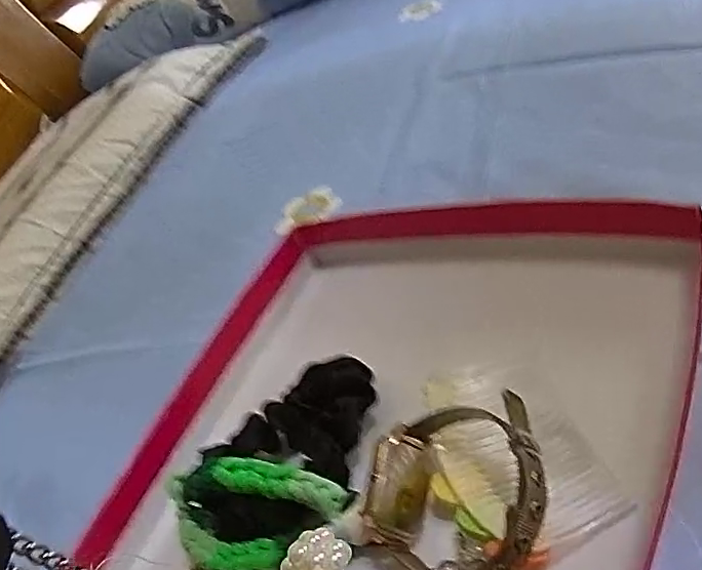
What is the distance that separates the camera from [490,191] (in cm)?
32.4

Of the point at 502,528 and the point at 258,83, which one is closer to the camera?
the point at 502,528

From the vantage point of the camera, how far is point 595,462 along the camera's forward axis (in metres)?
0.187

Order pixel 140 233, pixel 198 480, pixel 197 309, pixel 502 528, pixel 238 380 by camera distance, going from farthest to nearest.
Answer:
1. pixel 140 233
2. pixel 197 309
3. pixel 238 380
4. pixel 198 480
5. pixel 502 528

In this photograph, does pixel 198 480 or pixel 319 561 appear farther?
pixel 198 480

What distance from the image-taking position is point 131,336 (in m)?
0.402

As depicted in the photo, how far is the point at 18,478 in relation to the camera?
1.160ft

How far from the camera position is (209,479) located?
0.218 metres

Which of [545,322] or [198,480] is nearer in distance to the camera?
[198,480]

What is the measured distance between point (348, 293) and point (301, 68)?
1.256 feet

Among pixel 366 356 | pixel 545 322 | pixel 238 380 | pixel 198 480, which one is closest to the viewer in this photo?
pixel 198 480

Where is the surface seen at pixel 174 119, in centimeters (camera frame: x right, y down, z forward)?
(-18.8, -19.4, 67.8)

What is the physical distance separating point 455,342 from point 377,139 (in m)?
0.207

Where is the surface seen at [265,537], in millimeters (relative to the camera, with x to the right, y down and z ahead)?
(-30, 89, 211)

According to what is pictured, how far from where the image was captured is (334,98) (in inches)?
20.20

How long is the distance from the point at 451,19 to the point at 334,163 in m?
0.214

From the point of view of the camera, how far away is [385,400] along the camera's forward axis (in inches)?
9.89

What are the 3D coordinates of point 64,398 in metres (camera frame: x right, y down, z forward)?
(-0.194, 0.069, 0.395)

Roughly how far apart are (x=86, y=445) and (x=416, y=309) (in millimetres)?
206

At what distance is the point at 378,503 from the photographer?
18.8 centimetres

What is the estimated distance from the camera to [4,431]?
411 millimetres

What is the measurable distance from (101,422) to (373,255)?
18.4cm

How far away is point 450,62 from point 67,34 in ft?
2.789
